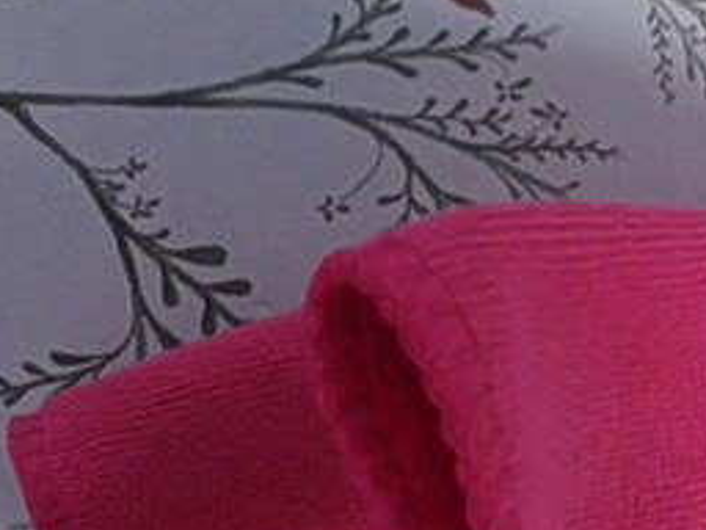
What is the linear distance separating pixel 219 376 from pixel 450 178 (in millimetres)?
51

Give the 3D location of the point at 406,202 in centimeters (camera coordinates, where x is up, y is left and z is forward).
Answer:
(1.0, -0.9, 15.4)

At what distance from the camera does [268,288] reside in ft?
0.495

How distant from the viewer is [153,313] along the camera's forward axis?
0.149 m

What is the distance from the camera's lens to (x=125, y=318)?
0.148 m

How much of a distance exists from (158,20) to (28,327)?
54 mm

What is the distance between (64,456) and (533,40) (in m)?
0.103

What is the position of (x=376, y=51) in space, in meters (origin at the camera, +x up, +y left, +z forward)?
(0.036, -0.004, 0.156)

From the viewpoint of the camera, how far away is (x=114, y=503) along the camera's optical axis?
0.132 metres

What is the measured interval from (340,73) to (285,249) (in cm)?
3.1

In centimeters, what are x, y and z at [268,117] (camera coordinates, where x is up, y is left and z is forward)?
(2.4, 1.4, 15.3)

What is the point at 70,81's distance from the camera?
151 mm

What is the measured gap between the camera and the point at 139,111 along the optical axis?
0.151m

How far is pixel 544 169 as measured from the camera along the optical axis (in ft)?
0.513

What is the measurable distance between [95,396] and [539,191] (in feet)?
0.259

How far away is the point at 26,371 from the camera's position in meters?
0.146

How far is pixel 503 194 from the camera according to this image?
15.5 cm
